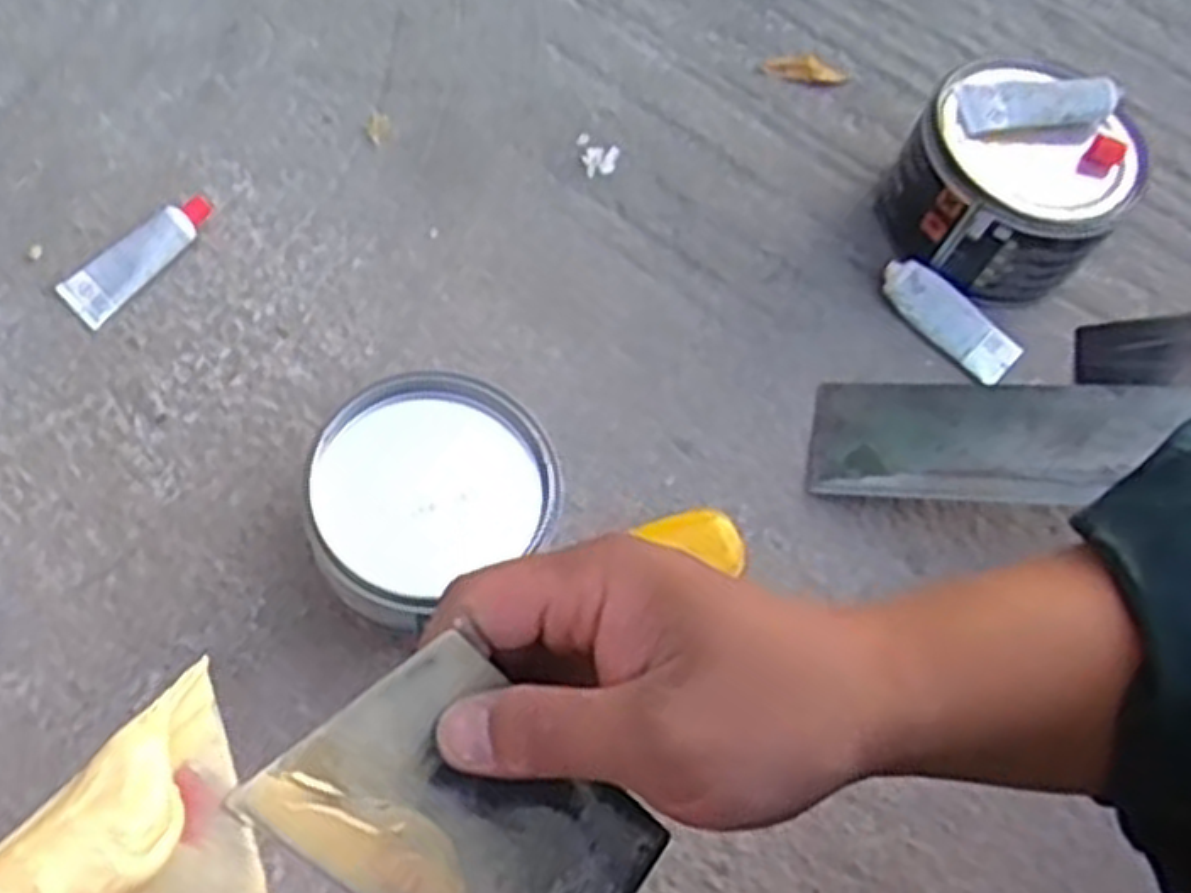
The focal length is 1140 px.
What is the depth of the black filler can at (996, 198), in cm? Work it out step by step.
Endpoints: (1107, 79), (978, 302)
True size ~ 18.8 cm
Size in the image = sqrt((1107 - 978)**2 + (302 - 79)**2) = 258 px
Depth = focal length * true size / size in the image = 1140 * 18.8 / 258 = 83.1 cm
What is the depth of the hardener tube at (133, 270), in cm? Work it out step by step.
Endpoints: (71, 312), (202, 195)
True size ~ 12.9 cm
Size in the image = sqrt((202 - 71)**2 + (312 - 195)**2) = 176 px
Depth = focal length * true size / size in the image = 1140 * 12.9 / 176 = 83.6 cm
